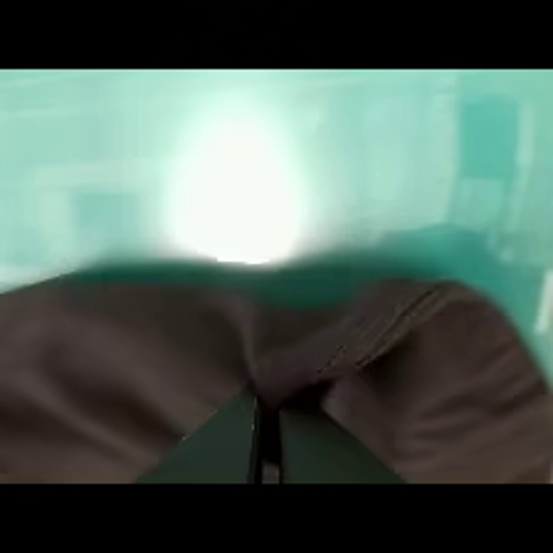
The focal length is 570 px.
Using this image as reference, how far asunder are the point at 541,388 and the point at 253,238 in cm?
12.1

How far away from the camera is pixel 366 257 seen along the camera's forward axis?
0.708ft

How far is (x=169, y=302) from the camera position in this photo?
0.23m

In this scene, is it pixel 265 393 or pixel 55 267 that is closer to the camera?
pixel 265 393

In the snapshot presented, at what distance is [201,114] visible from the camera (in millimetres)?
219

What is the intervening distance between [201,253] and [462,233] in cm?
10.1

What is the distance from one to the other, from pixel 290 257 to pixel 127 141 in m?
0.08

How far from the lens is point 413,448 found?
0.22m

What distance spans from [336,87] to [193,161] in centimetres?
6.1

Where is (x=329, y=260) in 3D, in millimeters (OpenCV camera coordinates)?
(35, -18, 220)

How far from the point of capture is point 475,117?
0.19 meters

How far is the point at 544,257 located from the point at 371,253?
0.06 meters

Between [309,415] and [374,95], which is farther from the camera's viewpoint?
[374,95]

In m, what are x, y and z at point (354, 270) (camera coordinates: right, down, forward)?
(0.044, -0.014, 0.218)

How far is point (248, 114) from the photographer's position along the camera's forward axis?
0.21 meters

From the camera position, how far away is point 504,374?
207 mm

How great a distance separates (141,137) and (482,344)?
152 millimetres

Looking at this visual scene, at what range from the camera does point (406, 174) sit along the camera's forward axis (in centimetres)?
20.4

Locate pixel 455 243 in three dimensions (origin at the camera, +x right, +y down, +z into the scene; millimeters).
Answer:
(78, -23, 205)

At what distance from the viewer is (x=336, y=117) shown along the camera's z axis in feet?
0.69

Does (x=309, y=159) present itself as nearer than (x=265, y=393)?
No
